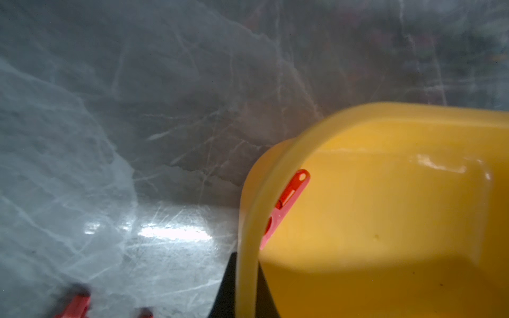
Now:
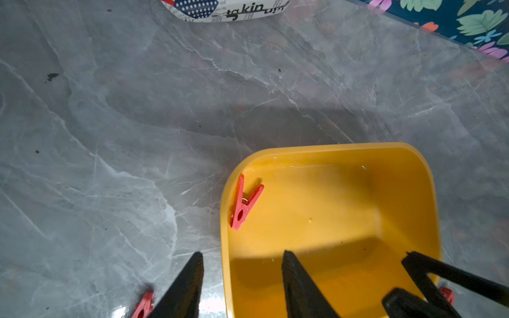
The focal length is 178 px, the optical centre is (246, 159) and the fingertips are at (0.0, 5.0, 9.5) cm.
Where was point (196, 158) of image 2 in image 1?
[188, 65]
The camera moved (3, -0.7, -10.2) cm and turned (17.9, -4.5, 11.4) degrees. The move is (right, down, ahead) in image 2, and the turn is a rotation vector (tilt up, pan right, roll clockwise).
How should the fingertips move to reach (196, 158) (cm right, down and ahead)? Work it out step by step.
Match in image 1: (188, 65)
Lens distortion: small, but non-square pixels can throw off triangulation
Estimated depth ≈ 20.2 cm
Right of the camera = (x − centre x) × depth ÷ focal length = (196 − 246) × 20.2 ÷ 178 = -5.7 cm
Down from the camera = (y − centre y) × depth ÷ focal length = (158 − 159) × 20.2 ÷ 178 = -0.1 cm
From the fingertips = (right, down, depth) − fingertips = (-5.7, -0.1, 20.2) − (0.0, 5.0, 9.5) = (-5.7, -5.1, 10.7) cm
Between the fingers? no
